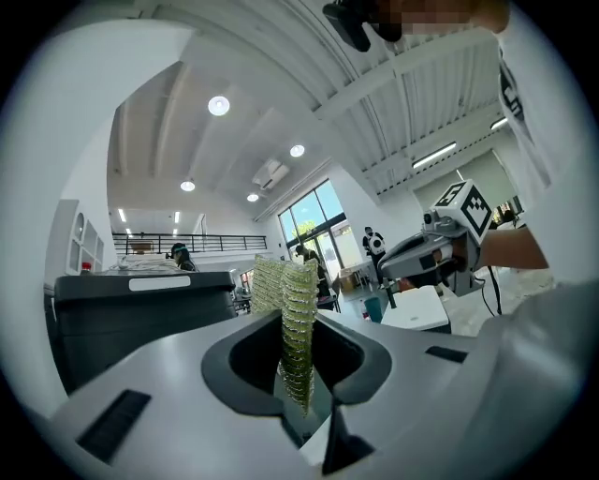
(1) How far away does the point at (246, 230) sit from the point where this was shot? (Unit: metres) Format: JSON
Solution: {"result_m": 6.71}
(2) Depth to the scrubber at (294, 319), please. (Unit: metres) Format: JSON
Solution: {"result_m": 0.08}
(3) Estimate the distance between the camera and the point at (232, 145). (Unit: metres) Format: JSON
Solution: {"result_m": 4.14}
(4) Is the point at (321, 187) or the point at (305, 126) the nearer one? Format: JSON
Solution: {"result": "point at (305, 126)"}
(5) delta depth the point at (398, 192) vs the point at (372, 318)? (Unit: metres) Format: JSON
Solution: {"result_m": 2.03}
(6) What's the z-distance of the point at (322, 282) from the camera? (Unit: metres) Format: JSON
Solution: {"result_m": 2.56}
